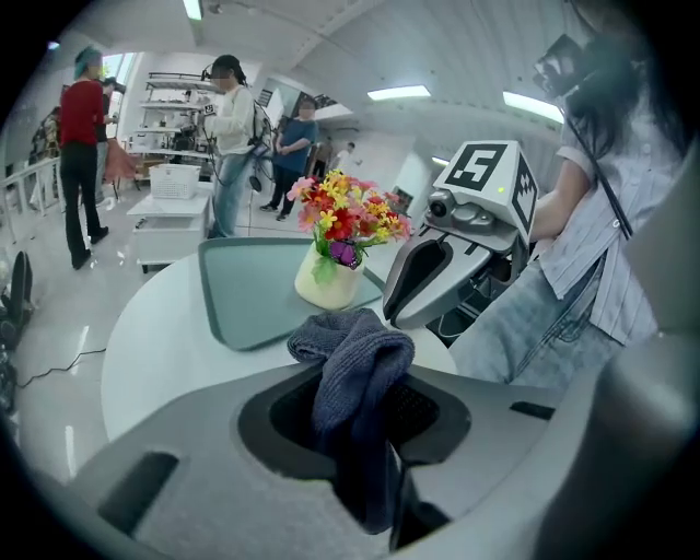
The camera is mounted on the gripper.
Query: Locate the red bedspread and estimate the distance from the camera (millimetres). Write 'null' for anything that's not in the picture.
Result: null
